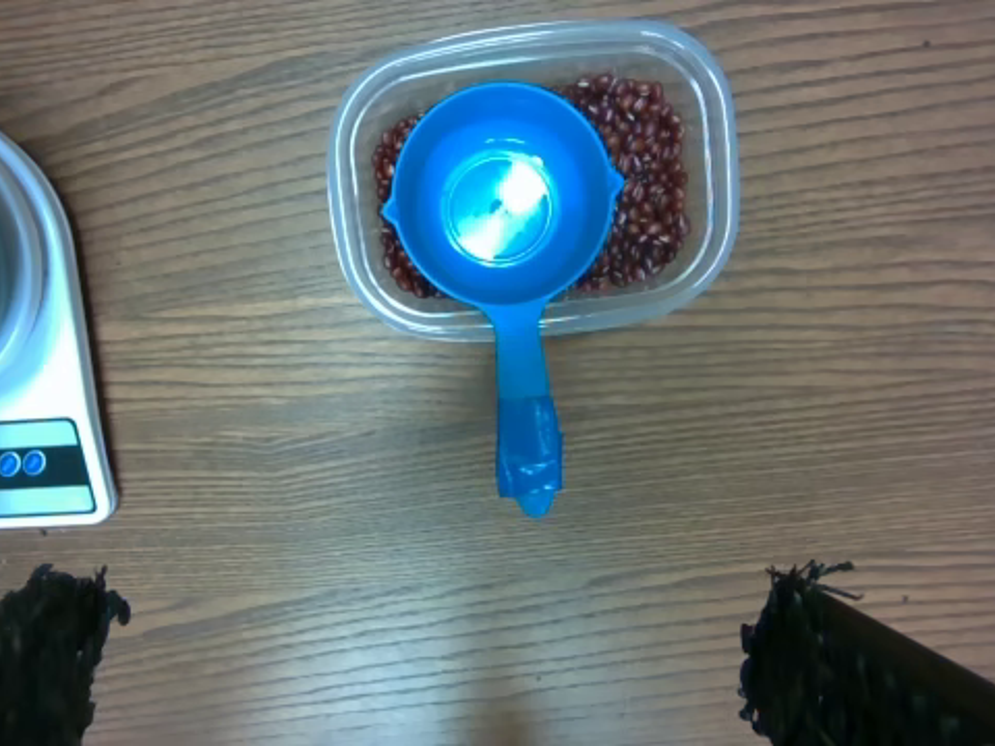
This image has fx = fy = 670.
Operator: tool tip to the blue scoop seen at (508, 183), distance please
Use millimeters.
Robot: 238 mm
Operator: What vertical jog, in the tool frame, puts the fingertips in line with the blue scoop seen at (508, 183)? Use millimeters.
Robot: up by 23 mm
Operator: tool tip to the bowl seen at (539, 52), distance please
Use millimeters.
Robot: 233 mm
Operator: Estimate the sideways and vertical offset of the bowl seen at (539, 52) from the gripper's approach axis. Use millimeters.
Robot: right by 39 mm / up by 75 mm
